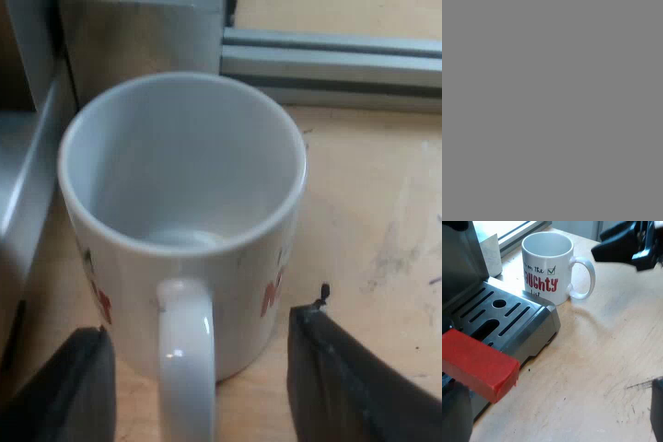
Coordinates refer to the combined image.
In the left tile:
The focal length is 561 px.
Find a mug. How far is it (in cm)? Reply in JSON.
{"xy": [183, 211], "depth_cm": 26.1}
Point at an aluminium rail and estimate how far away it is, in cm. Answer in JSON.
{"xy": [344, 64], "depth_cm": 31.8}
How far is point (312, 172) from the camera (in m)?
0.31
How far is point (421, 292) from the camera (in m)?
0.27
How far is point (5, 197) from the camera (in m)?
0.23
